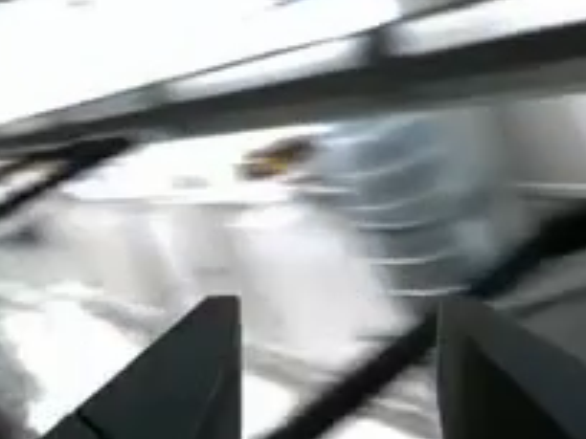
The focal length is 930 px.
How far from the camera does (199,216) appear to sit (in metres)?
3.284

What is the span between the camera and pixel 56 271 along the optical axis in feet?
13.865

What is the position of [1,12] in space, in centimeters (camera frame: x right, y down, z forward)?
(-109.6, -77.7, 343.1)

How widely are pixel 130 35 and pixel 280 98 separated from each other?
1.084 meters

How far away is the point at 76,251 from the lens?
4.088m

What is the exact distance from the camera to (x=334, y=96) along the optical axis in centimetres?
184.2

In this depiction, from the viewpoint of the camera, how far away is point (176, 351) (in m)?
0.089

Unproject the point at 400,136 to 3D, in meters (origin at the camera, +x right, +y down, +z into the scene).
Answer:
(0.274, -0.216, 2.394)

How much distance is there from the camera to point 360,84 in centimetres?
176.4

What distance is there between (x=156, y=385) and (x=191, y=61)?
272.5 cm

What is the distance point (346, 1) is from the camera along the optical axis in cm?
220.6

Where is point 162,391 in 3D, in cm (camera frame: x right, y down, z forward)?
(-1.1, 1.4, 7.9)

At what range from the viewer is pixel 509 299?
108.0 cm

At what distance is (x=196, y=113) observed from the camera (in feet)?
7.684

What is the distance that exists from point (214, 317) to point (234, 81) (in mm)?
2091
